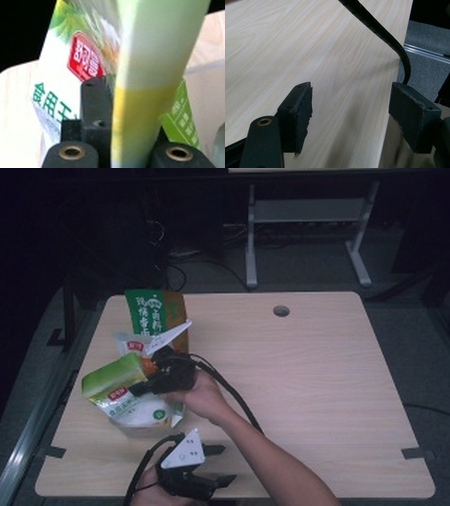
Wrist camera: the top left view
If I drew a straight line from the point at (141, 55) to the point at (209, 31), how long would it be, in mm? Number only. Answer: 291
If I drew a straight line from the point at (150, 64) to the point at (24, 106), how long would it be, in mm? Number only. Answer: 278
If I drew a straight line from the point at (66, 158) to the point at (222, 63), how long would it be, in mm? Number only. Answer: 139
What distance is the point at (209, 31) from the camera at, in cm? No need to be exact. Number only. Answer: 34
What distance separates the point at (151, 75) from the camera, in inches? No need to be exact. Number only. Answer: 3
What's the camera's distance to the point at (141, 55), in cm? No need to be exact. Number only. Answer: 6
